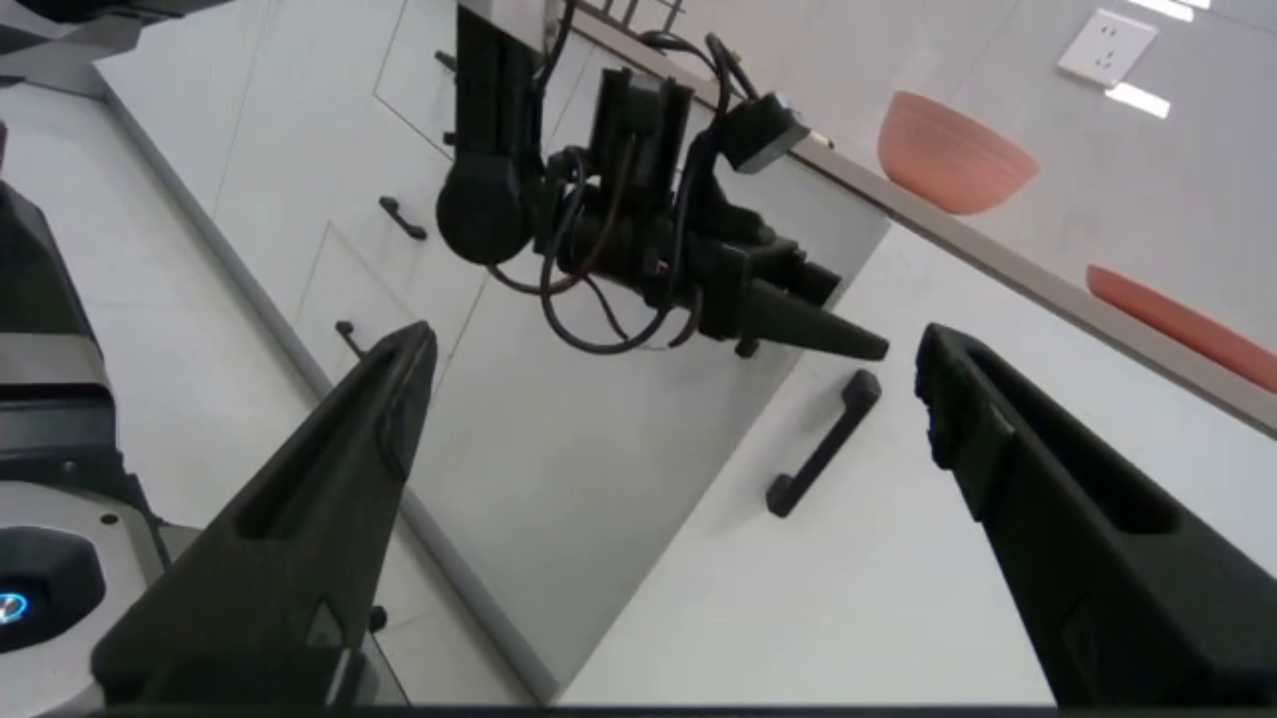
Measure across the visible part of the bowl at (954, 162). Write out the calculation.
Real size ≈ 13.2 cm
Endpoints: (885, 124), (1012, 194)
Apparent size = √((1012 - 885)² + (194 - 124)²) = 145 px
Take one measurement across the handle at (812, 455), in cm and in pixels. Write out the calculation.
Real size ≈ 16.0 cm
Endpoints: (770, 511), (875, 375)
Apparent size = √((875 - 770)² + (511 - 375)²) = 172 px
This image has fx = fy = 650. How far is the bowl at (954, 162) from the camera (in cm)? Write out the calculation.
Depth = focal length · real size / apparent size = 650 · 13.2 / 145 = 59.2 cm
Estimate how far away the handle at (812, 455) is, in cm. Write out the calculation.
Depth = focal length · real size / apparent size = 650 · 16.0 / 172 = 60.5 cm
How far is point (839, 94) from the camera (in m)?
1.150
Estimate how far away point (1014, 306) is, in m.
0.496
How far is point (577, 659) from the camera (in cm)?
80.3
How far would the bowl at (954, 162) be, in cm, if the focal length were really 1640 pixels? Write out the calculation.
Depth = focal length · real size / apparent size = 1640 · 13.2 / 145 = 149.3 cm
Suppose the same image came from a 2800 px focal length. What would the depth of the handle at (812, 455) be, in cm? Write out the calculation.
Depth = focal length · real size / apparent size = 2800 · 16.0 / 172 = 260.5 cm
